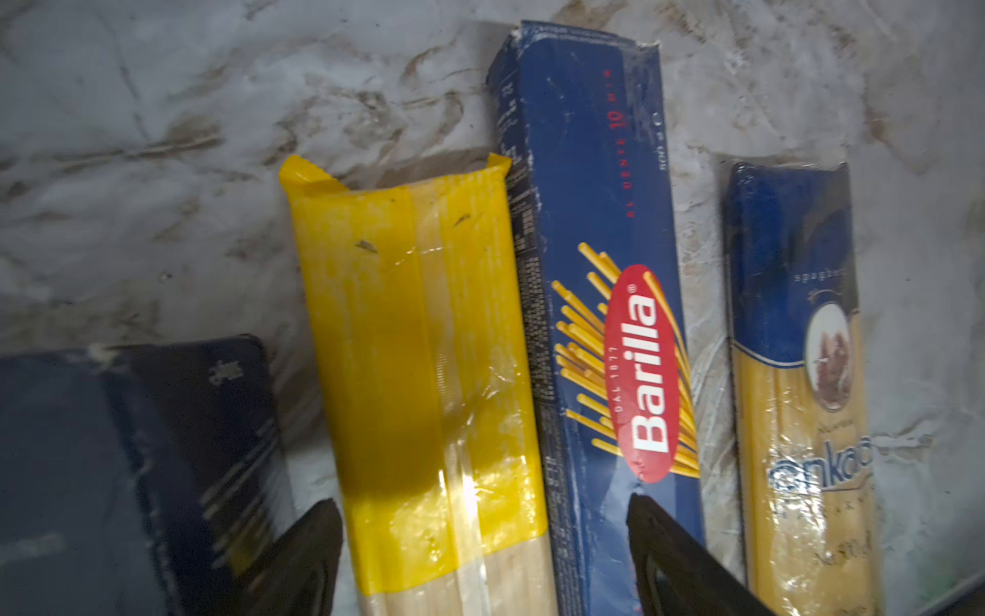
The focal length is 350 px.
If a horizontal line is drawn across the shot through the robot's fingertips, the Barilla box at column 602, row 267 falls above it.
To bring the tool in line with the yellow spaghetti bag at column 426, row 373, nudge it left.
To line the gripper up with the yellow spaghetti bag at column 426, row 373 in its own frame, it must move 1.4 cm up.
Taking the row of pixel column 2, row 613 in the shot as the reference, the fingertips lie above it.
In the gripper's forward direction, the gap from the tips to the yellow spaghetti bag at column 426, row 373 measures 4.3 cm.
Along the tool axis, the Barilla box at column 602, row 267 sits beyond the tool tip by 6.7 cm.
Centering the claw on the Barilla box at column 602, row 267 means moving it 4.5 cm to the right and 4.4 cm up.
